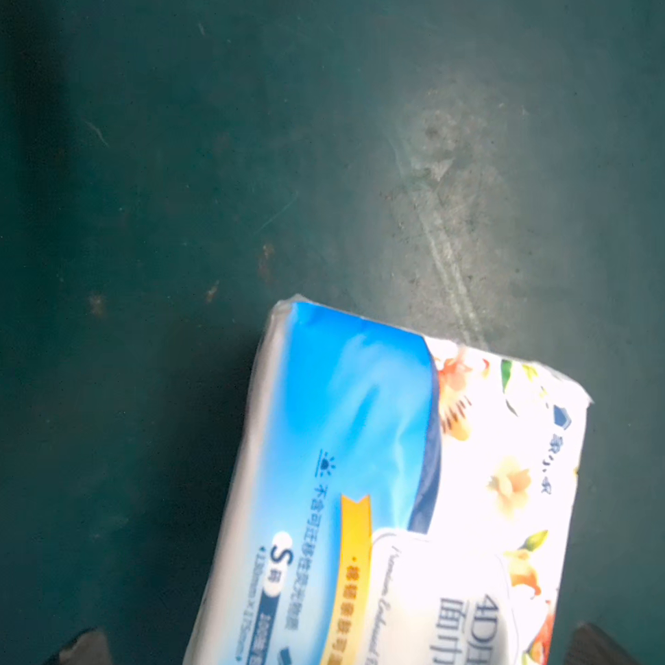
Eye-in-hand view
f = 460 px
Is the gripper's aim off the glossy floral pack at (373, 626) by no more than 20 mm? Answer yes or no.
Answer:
Yes
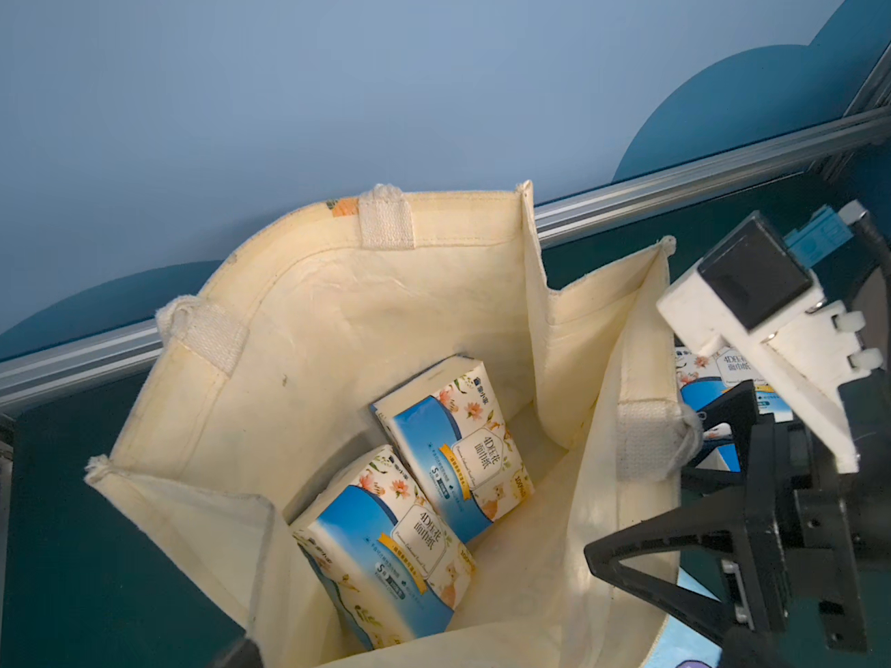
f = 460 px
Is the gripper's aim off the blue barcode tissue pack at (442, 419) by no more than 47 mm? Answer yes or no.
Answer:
No
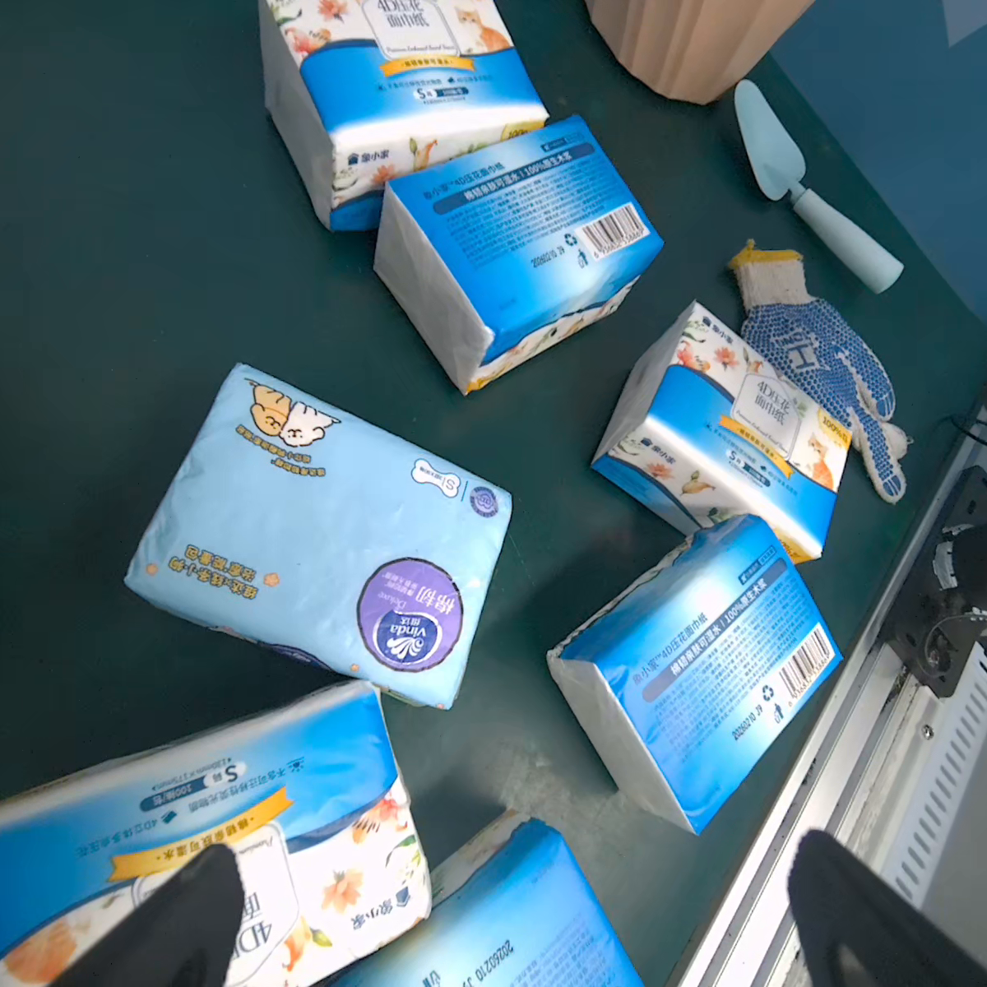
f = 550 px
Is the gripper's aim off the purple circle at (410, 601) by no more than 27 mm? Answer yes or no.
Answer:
No
